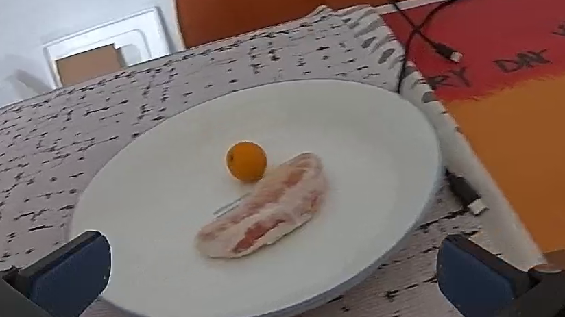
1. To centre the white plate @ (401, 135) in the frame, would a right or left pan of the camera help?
right
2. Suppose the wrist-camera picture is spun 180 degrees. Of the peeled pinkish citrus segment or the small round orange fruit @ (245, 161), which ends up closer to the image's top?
the peeled pinkish citrus segment
